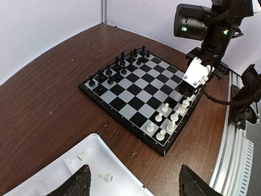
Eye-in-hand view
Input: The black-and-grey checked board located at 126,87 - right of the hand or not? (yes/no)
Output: no
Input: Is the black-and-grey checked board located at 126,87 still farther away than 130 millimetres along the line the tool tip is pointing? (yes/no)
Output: yes
